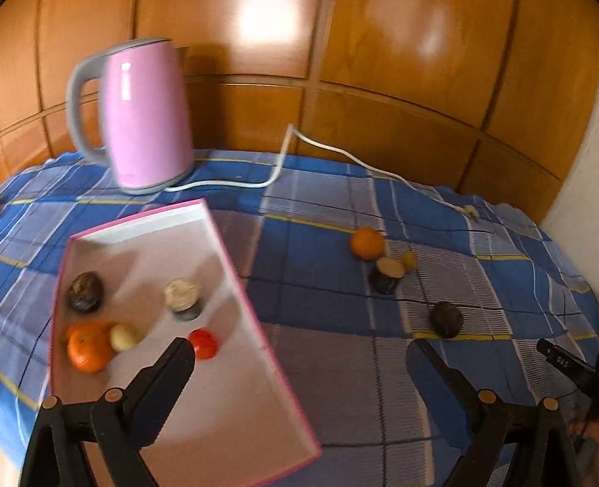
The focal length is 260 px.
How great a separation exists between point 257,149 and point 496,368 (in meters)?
0.54

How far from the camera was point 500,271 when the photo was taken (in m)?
0.34

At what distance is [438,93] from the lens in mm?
396

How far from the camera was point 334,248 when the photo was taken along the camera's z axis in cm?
31.4

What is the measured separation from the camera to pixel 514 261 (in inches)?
13.13

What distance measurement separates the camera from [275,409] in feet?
0.53

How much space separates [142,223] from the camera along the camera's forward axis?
273mm

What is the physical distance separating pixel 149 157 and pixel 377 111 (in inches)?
15.93

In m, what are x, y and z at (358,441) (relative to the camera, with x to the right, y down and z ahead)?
(0.044, 0.145, 0.149)

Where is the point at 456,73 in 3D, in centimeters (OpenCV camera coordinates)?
(30.3, -33.9, 36.0)

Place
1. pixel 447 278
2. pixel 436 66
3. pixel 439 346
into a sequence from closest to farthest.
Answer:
pixel 439 346 < pixel 447 278 < pixel 436 66

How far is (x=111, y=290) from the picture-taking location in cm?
21.5

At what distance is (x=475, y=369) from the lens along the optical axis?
0.20 m

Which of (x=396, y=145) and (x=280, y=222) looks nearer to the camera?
(x=280, y=222)

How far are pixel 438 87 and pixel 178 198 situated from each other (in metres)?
0.50

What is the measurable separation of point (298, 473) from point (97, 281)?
0.24m

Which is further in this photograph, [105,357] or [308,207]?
[308,207]

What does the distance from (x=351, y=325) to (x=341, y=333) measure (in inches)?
0.56

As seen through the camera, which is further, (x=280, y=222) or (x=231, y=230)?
(x=280, y=222)

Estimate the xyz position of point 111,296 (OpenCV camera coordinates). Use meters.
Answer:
(-0.190, 0.049, 0.210)

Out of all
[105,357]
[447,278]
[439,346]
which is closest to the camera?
[105,357]

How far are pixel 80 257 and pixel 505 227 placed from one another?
0.76 m

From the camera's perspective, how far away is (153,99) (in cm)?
27.9
